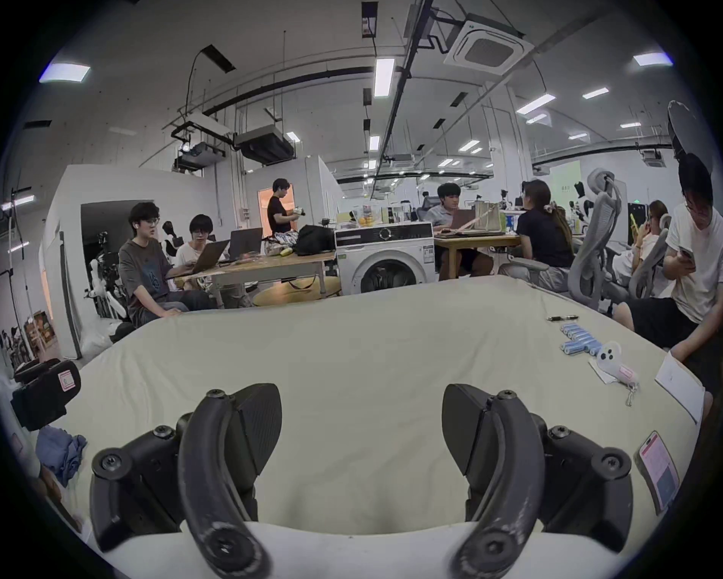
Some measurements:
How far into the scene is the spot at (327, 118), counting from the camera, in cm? ~597.2 centimetres.
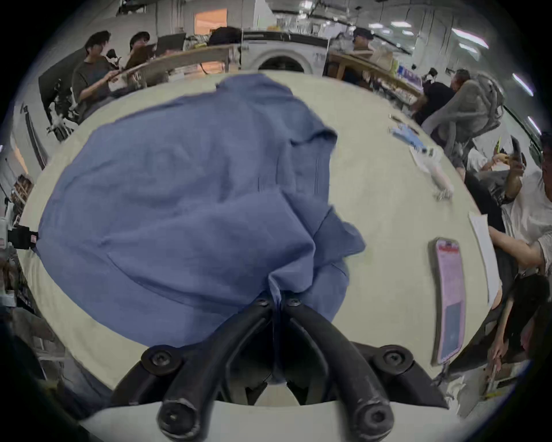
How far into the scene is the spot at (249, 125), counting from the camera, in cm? ~20.5 centimetres.
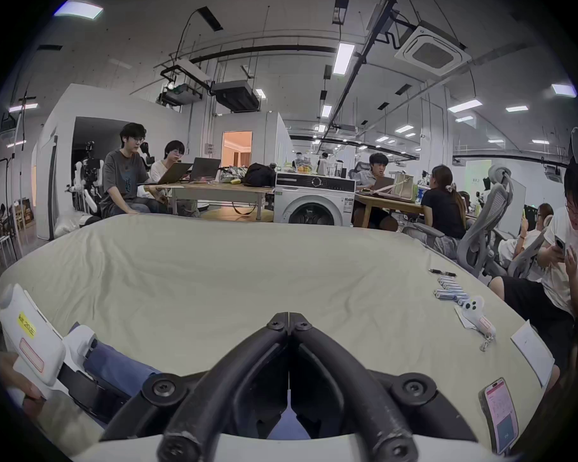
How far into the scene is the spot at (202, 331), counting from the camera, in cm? ~24.9 centimetres.
